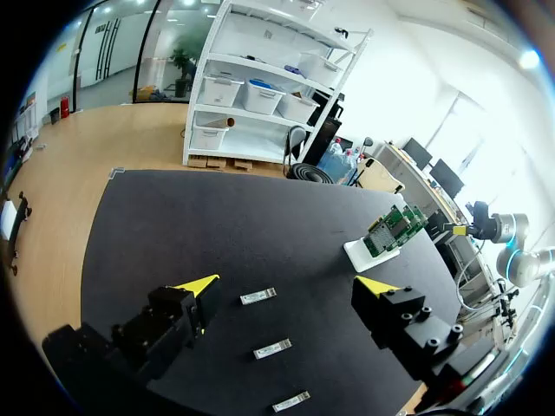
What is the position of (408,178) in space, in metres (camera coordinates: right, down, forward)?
(2.213, -0.599, 2.740)

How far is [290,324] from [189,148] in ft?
5.126

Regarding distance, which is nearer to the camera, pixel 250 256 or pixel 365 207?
pixel 250 256

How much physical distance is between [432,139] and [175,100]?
4.548 metres

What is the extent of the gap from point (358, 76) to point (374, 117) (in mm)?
731

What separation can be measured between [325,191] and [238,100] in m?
1.252

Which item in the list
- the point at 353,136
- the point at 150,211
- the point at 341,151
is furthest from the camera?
the point at 353,136

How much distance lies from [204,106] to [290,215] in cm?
121.8

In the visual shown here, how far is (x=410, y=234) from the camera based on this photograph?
369 mm

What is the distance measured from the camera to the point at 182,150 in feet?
4.956

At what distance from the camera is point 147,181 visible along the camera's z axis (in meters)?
0.299

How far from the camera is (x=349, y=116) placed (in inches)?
85.86

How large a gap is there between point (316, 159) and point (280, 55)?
1.281 meters

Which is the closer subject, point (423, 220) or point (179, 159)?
point (423, 220)

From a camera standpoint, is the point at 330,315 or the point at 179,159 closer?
the point at 330,315

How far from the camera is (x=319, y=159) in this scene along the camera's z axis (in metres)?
2.124

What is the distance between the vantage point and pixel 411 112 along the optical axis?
2.215 metres

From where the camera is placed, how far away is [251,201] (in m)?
0.389

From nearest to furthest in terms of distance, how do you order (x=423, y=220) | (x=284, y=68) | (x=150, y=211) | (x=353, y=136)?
(x=150, y=211) → (x=423, y=220) → (x=284, y=68) → (x=353, y=136)

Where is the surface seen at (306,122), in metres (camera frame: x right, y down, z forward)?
(0.186, -0.811, 1.510)

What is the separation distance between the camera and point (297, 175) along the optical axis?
3.367ft

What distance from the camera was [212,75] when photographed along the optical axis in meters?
0.967

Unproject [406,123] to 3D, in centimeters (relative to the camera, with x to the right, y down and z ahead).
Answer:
(209.3, -154.1, 239.2)
